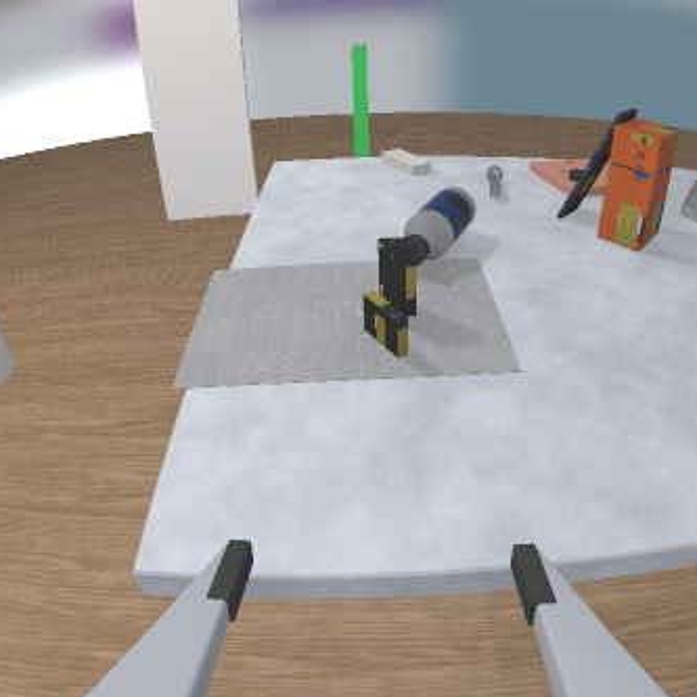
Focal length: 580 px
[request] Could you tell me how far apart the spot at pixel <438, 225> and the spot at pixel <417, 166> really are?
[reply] Roughly 28.5 cm
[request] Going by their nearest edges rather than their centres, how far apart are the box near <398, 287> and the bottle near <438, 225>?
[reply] Roughly 5.4 cm
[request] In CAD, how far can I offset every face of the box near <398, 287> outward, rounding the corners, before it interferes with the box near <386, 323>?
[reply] Roughly 1.4 cm
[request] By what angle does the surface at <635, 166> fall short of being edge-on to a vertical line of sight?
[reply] Roughly 0 degrees
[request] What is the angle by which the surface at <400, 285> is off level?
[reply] Roughly 90 degrees
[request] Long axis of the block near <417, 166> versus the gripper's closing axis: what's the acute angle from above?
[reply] Roughly 56 degrees
